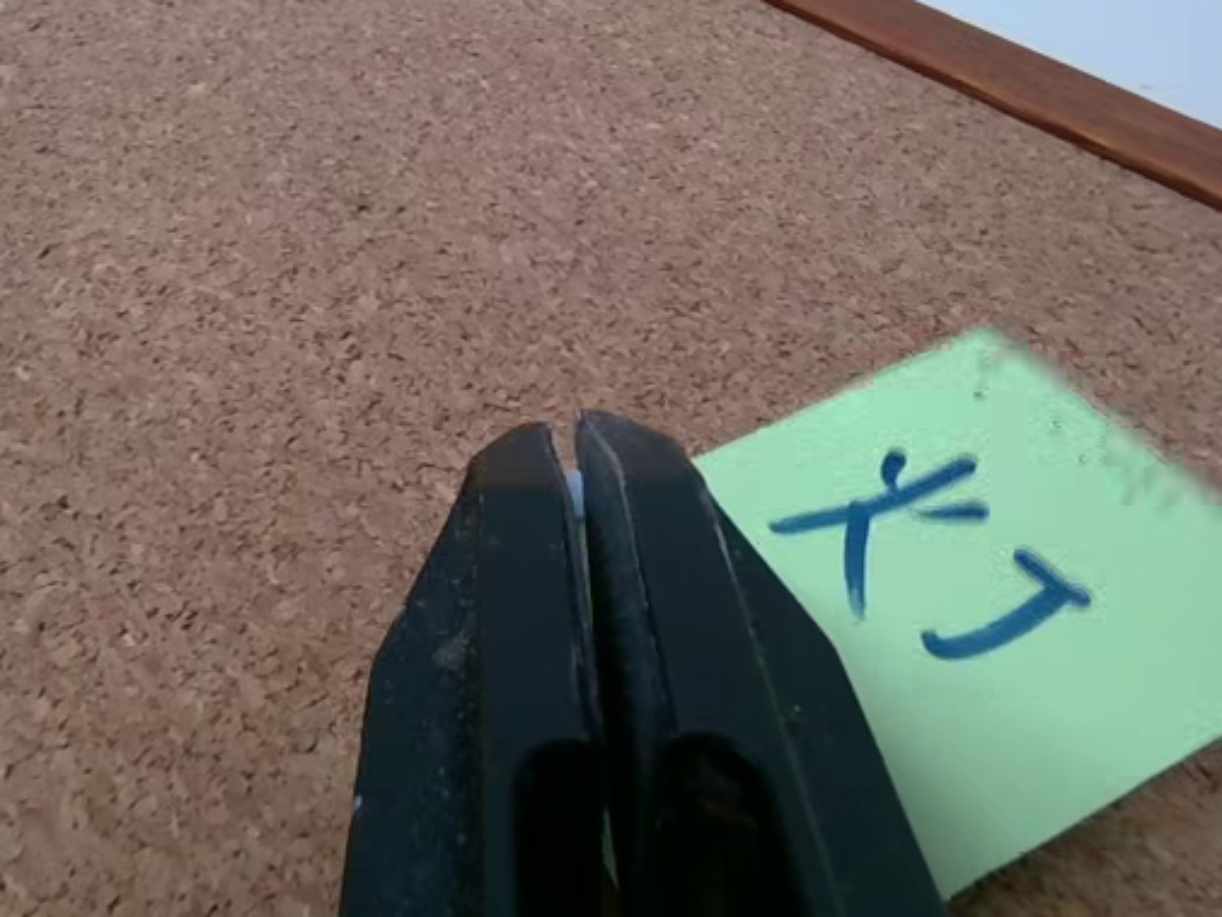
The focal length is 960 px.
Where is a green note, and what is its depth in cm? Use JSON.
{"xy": [1053, 639], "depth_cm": 9.2}
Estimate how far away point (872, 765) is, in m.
0.06
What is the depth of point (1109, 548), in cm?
9.7
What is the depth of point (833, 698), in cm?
6.5
